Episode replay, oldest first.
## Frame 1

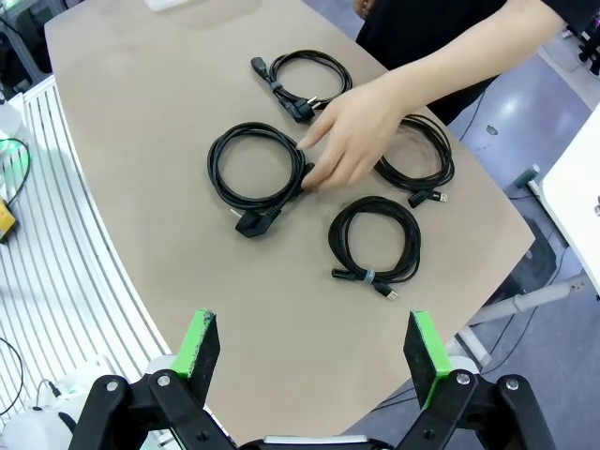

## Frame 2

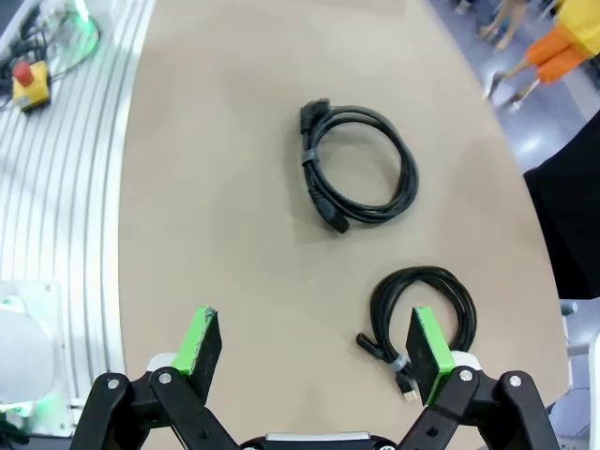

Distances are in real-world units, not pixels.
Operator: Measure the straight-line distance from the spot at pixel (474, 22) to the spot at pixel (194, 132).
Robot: 316.7 cm
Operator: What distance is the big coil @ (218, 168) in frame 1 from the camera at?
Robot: 50.9 cm
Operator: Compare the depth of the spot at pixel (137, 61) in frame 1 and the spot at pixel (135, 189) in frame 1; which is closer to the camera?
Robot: the spot at pixel (135, 189) in frame 1
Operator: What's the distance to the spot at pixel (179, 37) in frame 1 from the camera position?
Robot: 61.5 cm
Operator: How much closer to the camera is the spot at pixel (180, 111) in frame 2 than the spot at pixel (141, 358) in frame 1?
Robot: 13.1 cm
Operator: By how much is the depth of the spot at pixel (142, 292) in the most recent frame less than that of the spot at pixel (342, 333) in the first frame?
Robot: 12.0 cm
